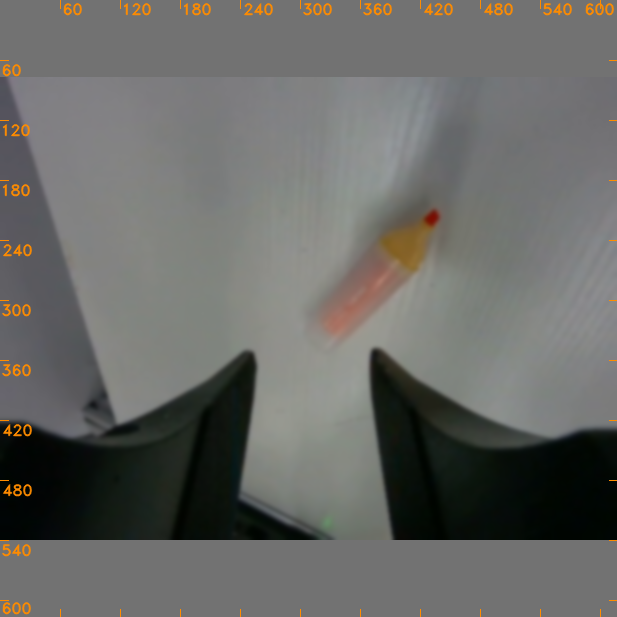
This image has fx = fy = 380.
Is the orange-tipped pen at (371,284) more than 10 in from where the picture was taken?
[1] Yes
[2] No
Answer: [2] No
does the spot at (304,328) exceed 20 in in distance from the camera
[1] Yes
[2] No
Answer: [2] No
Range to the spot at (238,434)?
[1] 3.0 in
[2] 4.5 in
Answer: [2] 4.5 in
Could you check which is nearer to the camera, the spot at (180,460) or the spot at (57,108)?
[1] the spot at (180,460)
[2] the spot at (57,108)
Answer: [1] the spot at (180,460)
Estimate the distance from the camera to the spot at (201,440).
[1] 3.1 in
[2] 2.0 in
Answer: [1] 3.1 in
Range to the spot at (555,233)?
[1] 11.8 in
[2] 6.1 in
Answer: [2] 6.1 in
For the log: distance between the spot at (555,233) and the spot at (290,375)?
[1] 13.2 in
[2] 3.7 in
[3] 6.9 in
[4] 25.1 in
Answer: [3] 6.9 in
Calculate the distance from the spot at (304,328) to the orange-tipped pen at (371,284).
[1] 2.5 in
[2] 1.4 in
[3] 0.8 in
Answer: [1] 2.5 in
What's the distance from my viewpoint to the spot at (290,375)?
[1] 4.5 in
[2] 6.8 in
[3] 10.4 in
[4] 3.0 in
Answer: [3] 10.4 in
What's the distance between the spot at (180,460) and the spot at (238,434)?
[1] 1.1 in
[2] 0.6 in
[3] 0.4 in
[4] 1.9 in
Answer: [4] 1.9 in
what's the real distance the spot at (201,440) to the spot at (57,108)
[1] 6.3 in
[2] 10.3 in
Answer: [2] 10.3 in
